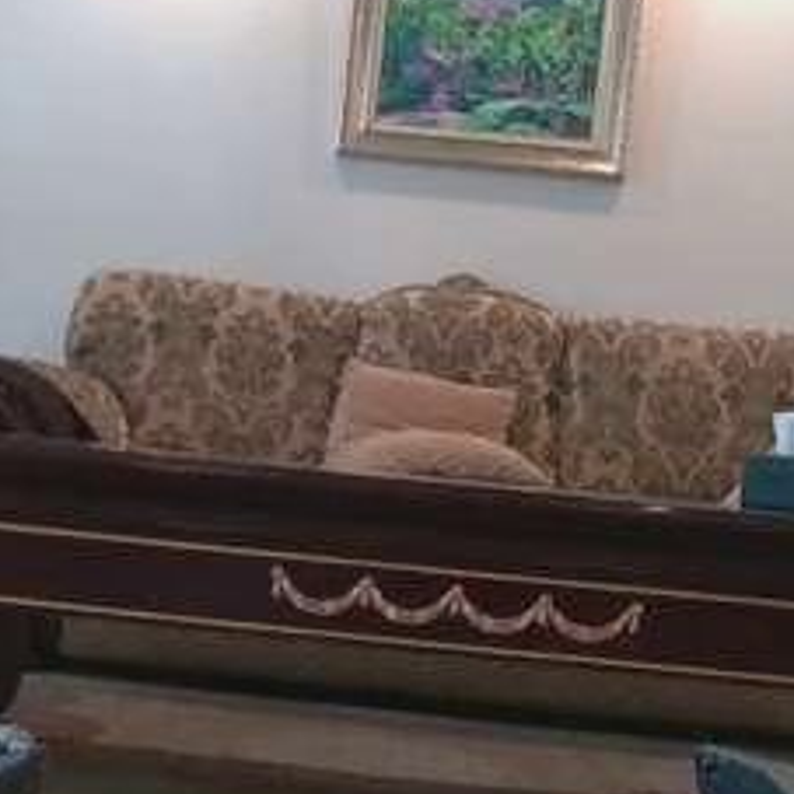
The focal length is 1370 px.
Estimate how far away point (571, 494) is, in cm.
164.6
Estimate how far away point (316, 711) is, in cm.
280.5
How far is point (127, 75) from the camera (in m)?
3.872
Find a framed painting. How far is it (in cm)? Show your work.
Position in the image: (491, 47)
Opposite edges: (353, 37), (632, 62)
Size in the image = sqrt((632 - 353)**2 + (62 - 37)**2) = 280 px
True size ~ 77.6 cm
Depth = focal length * true size / size in the image = 1370 * 77.6 / 280 = 379.7 cm
